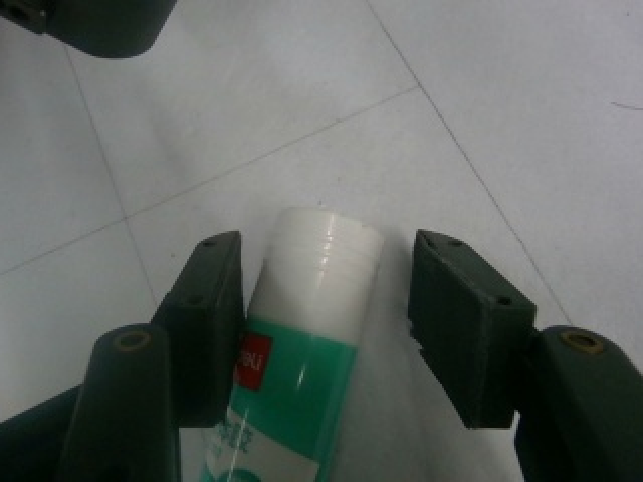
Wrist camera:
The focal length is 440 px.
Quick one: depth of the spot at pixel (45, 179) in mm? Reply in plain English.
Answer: The depth is 120 mm.
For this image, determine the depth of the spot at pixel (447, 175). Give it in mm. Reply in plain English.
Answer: Looks like 120 mm.
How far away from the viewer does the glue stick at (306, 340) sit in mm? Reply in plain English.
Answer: Roughly 84 mm from the viewpoint.
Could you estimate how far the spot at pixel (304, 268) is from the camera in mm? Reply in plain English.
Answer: That's 88 mm.
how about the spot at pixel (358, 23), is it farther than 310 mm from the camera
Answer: No.
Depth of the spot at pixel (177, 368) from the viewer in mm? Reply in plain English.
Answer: Depth: 66 mm.
